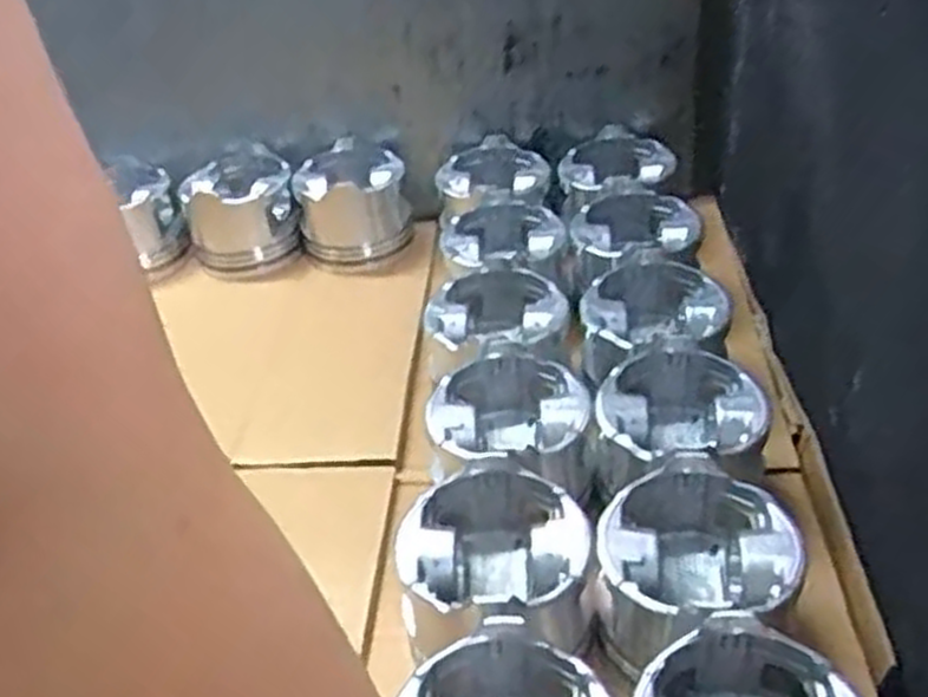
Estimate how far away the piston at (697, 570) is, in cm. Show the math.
Opposite edges: (600, 631), (799, 529)
True size ≈ 11.5 cm
Size in pixels = √((799 - 600)² + (631 - 529)²) = 224 px
Focal length ≈ 930 px
Distance = focal length × true size / size in pixels = 930 × 11.5 / 224 = 47.7 cm
